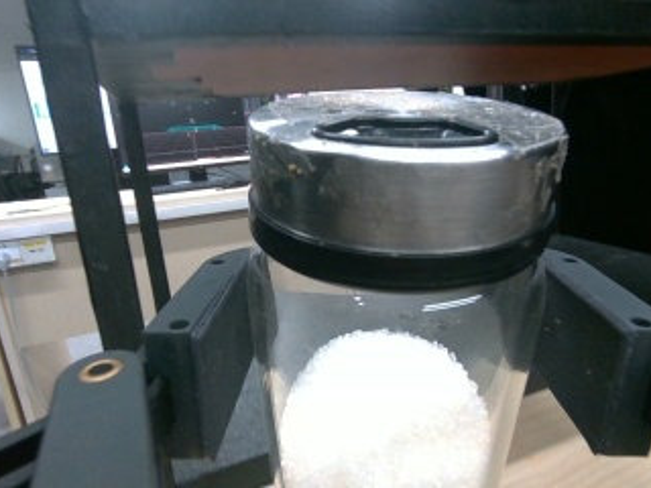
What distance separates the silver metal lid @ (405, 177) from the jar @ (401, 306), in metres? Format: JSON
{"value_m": 0.02}

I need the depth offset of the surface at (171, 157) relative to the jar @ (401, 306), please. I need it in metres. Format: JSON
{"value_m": 1.58}

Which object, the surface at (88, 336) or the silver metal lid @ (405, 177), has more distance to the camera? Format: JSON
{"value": "surface at (88, 336)"}

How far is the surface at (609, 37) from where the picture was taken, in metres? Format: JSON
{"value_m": 0.18}

